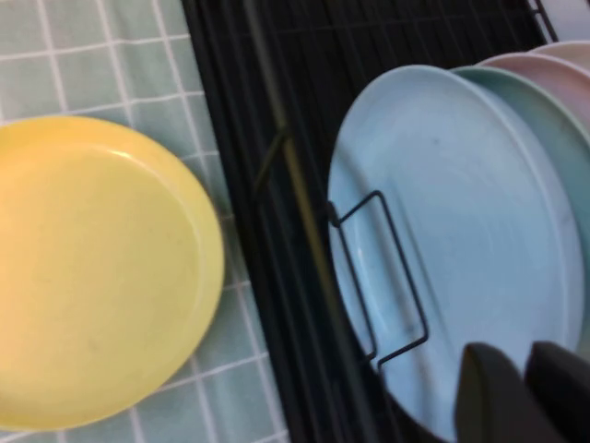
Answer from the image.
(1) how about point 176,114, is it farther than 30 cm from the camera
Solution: Yes.
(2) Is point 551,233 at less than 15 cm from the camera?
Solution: No.
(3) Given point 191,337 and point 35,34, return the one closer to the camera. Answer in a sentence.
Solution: Point 191,337 is the nearer one.
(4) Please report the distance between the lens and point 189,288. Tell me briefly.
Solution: Approximately 34.3 cm.
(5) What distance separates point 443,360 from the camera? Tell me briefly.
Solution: Approximately 29.3 cm.
